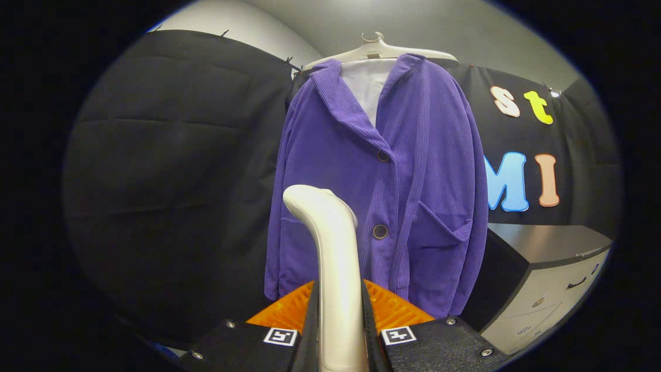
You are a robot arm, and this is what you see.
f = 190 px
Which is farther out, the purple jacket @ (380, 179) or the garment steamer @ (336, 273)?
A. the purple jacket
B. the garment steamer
A
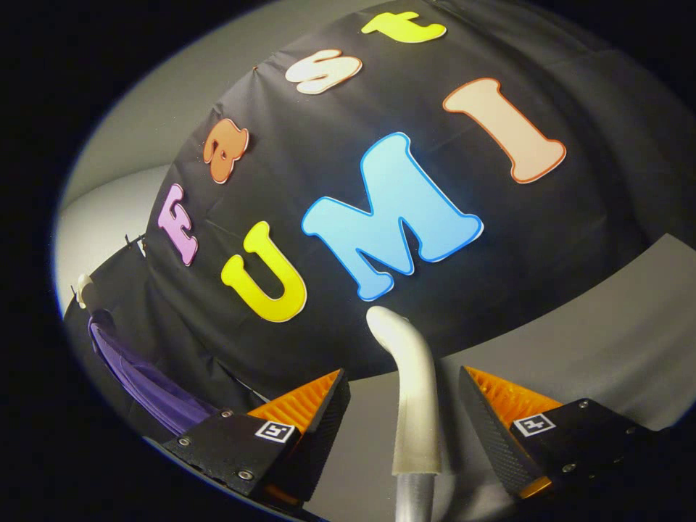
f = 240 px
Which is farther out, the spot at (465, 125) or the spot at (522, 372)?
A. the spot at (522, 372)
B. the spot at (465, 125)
B
